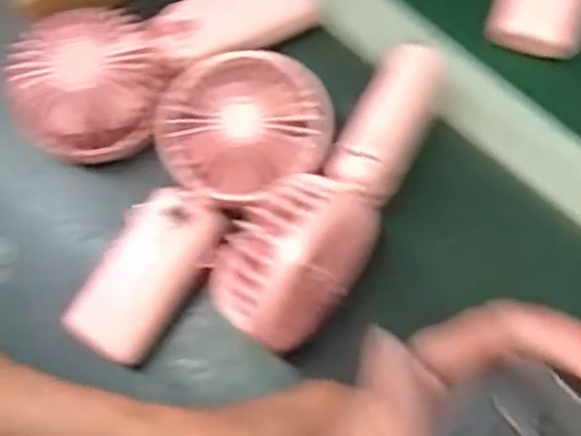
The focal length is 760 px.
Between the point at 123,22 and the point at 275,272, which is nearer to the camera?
the point at 275,272

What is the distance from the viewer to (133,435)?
35.9cm

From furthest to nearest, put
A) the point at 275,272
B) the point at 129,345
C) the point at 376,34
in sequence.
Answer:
the point at 376,34
the point at 129,345
the point at 275,272

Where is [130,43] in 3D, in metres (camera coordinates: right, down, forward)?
(-0.093, -0.102, 0.445)

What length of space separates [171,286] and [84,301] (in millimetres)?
46

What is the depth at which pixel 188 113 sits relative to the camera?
431 millimetres

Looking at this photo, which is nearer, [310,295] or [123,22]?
[310,295]

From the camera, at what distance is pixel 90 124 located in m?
0.442

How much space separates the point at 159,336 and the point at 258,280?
97mm

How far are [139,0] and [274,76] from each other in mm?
124

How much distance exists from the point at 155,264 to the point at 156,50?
0.126m

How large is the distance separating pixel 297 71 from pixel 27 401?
219 mm

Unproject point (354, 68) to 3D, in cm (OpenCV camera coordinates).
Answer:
(4.2, -9.9, 49.8)

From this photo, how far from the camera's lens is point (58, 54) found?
43.8 cm

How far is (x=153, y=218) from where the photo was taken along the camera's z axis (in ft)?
1.381

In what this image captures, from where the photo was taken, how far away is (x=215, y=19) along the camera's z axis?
1.491 ft

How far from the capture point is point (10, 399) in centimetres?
37.2

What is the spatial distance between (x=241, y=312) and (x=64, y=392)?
9.3 centimetres

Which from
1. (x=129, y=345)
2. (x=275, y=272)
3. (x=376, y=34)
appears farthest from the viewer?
(x=376, y=34)

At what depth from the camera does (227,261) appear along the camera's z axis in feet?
1.209

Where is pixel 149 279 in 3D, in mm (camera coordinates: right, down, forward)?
(-77, 34, 424)

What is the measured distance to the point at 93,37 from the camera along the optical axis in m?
0.448

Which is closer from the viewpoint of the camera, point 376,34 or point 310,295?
point 310,295
